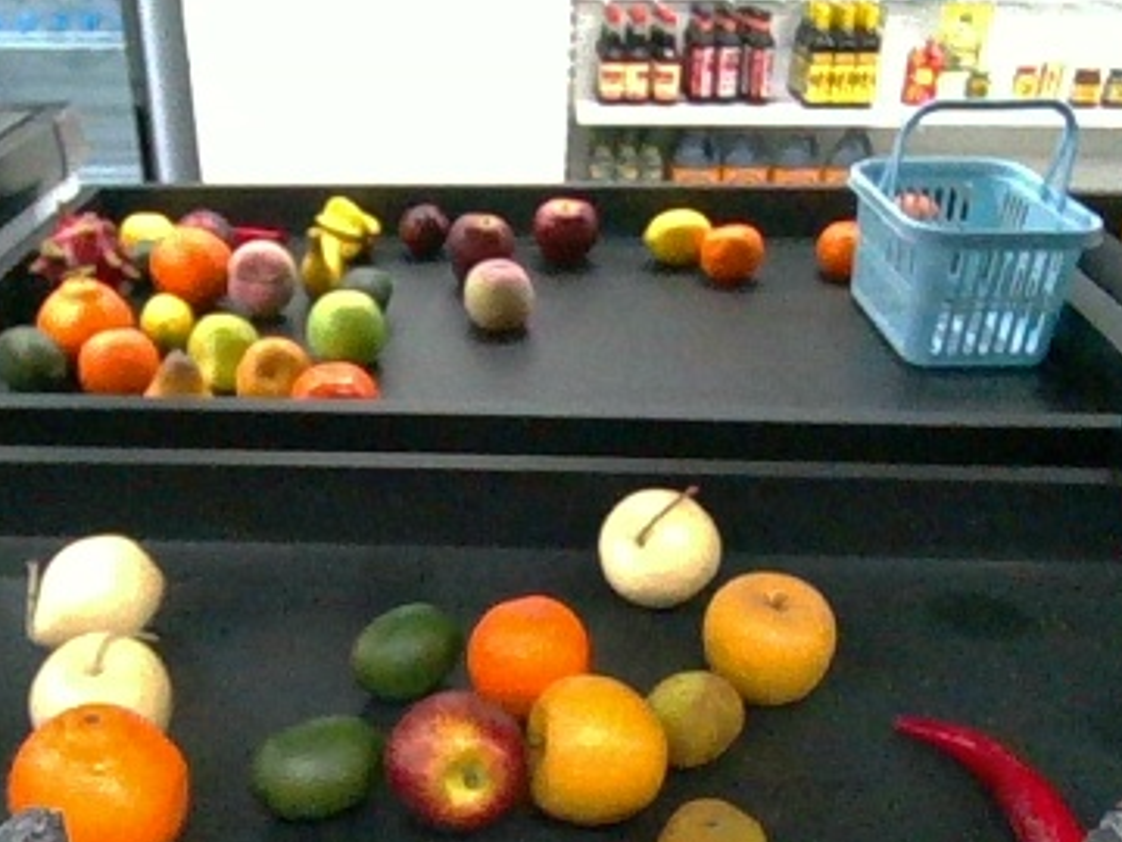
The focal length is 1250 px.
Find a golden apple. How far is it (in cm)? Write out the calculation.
Location: (771, 637)
Edge pixels: (702, 639), (836, 639)
Apparent span = 836 − 702 = 134 px
Physical span ≈ 8.4 cm
Depth = focal length × physical span / apparent span = 1250 × 8.4 / 134 = 78.4 cm
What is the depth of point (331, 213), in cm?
161.5
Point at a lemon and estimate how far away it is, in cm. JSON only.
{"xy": [596, 743], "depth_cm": 68.7}
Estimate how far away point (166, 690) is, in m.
0.756
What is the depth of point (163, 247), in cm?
142.3
